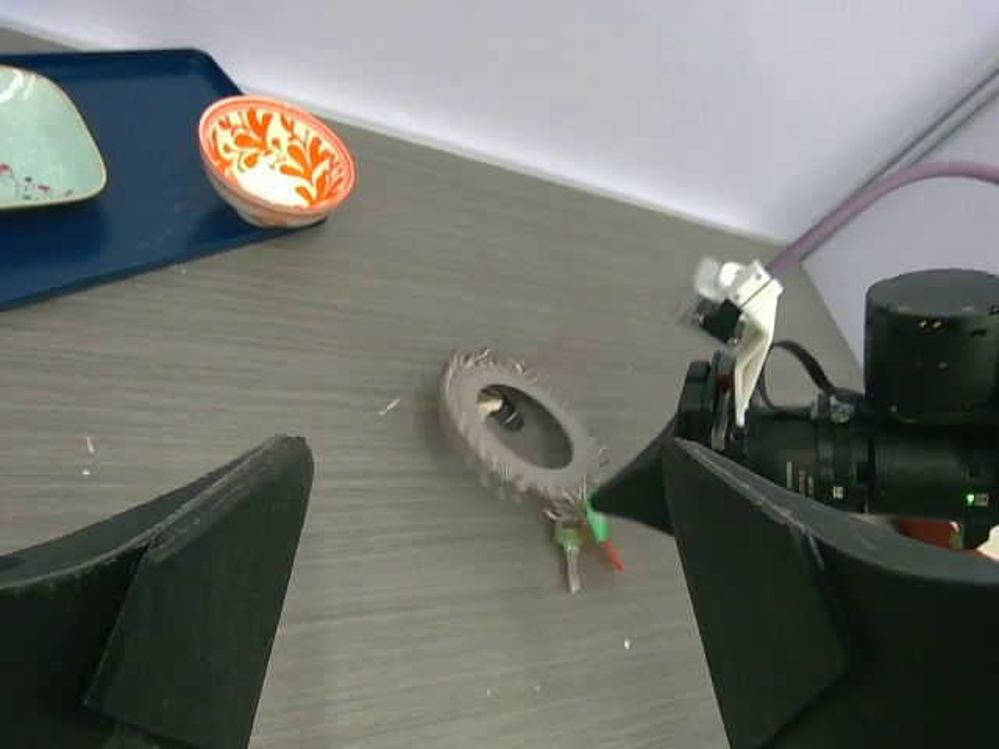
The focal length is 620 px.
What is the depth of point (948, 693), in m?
0.06
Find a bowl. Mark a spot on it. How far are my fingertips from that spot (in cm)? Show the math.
Where the fingertips would meet: at (487, 453), depth ≈ 14.9 cm
Bowl: at (275, 163), depth ≈ 49.5 cm
Ahead = object depth − fingertip depth = 49.5 − 14.9 = 34.6 cm
Right of the fingertips ≈ -18.0 cm
Down from the fingertips ≈ -19.3 cm
Distance = √(ahead² + right² + down²) = √(34.6² + (-18.0)² + (-19.3)²) = 43.5 cm
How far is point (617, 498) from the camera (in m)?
0.38
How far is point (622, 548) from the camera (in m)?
0.47
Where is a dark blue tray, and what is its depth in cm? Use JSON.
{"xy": [158, 217], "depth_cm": 44.4}
